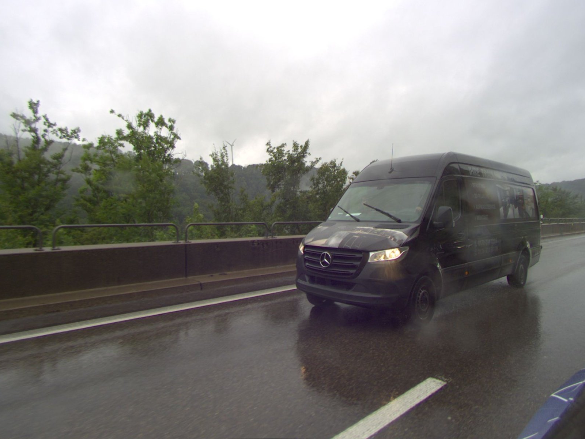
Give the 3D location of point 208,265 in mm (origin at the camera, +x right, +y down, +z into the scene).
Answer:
(-1848, 966, 7929)

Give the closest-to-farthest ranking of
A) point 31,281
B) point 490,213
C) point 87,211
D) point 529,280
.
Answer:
point 31,281
point 490,213
point 529,280
point 87,211

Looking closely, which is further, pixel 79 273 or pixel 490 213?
pixel 490 213

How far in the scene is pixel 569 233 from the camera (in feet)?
91.2

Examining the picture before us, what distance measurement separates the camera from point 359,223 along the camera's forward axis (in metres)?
5.60

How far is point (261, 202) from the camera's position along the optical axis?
26144 mm

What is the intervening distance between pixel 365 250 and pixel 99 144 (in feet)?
65.3

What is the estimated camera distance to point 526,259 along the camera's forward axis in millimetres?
8086

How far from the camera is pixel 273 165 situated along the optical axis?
60.6 ft

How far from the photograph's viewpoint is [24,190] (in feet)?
55.3

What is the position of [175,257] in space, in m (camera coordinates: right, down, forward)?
(-2.42, 0.76, 7.40)

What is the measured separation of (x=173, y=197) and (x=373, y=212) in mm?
10031

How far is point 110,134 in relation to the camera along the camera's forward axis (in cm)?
1986

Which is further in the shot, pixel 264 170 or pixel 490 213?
pixel 264 170

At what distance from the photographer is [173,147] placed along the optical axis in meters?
20.8

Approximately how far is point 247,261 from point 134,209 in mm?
7899

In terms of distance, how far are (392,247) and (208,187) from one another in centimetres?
1367

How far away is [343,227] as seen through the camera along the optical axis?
557cm

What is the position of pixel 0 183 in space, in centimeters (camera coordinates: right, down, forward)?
(-1390, -163, 1651)

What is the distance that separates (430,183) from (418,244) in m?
2.21

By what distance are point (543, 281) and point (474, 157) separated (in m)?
3.95

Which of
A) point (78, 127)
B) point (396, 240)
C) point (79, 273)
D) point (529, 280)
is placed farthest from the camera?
point (78, 127)

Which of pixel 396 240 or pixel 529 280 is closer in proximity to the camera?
pixel 396 240
